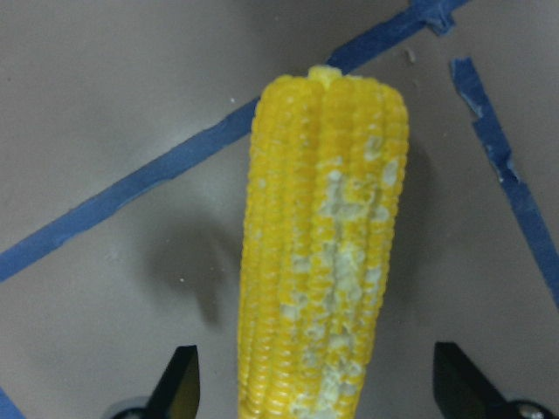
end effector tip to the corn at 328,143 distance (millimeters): 89
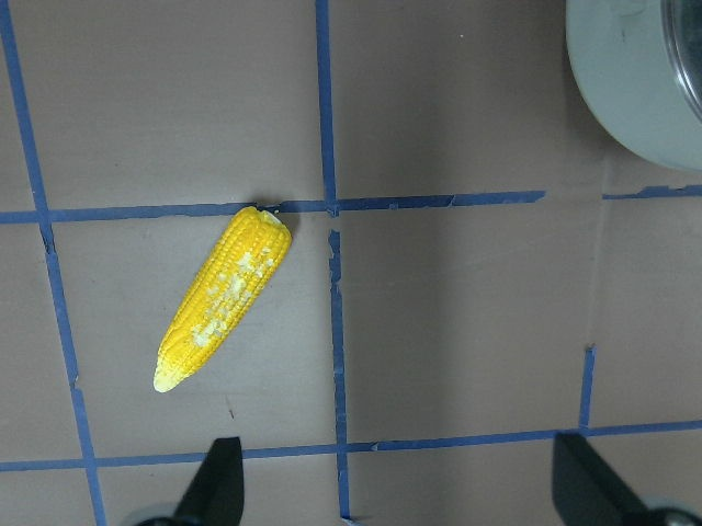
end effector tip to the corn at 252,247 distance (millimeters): 258
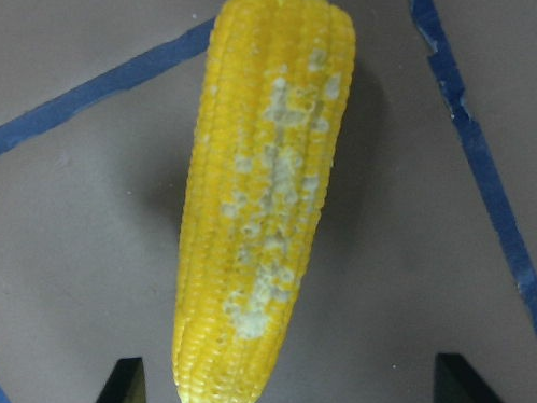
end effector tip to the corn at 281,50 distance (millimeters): 102
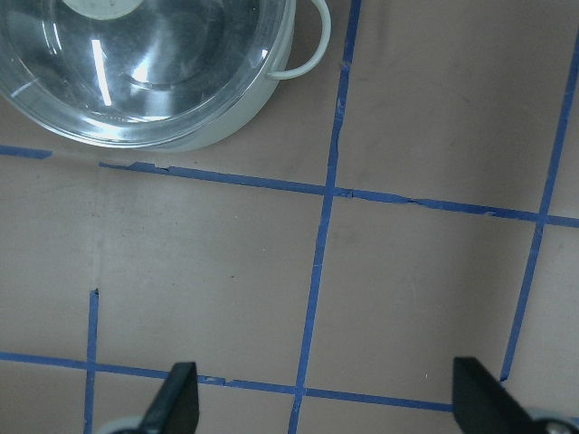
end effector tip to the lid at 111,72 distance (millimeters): 312
